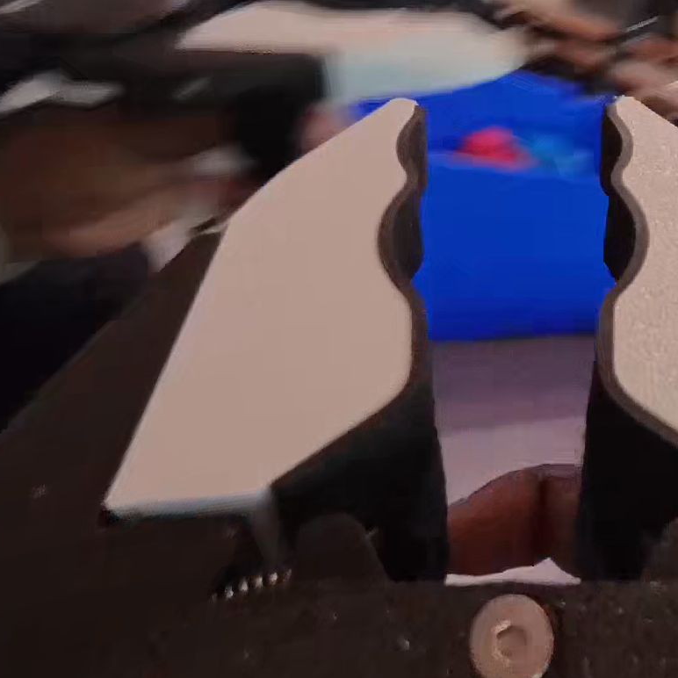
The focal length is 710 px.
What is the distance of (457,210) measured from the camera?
0.304 meters

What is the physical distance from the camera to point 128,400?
8.3 cm

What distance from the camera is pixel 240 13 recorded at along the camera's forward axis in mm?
206

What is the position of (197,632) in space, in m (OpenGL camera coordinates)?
(-0.008, -0.019, -0.061)

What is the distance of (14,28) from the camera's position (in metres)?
0.204

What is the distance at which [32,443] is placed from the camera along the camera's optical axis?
0.266 feet

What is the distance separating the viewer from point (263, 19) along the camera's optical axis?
7.98 inches

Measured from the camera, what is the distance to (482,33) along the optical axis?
0.193m

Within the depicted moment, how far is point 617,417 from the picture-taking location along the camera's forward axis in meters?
0.071

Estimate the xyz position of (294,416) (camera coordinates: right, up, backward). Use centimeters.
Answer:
(-0.3, -0.6, -7.7)

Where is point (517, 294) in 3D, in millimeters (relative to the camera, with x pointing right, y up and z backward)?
(92, 23, -356)

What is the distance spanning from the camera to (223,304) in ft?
0.294
